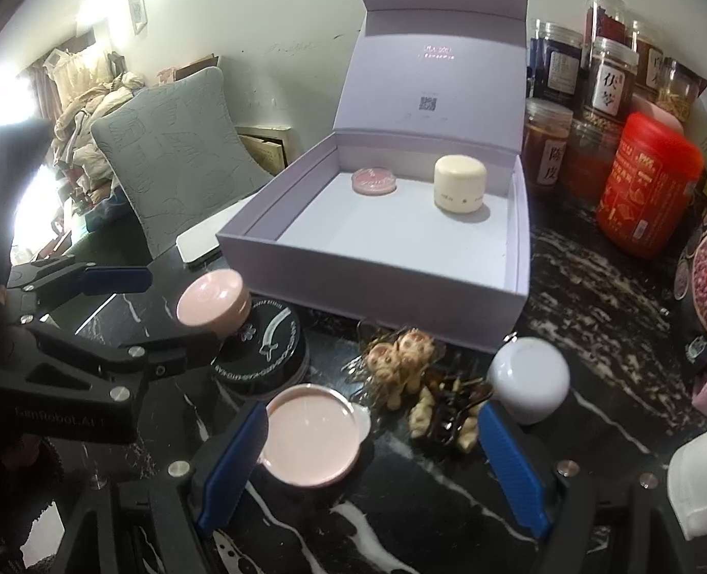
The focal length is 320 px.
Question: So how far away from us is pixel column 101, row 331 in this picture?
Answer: 25.5 centimetres

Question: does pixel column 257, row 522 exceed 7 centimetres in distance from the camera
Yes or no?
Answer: yes

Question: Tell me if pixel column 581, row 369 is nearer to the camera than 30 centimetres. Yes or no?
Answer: yes

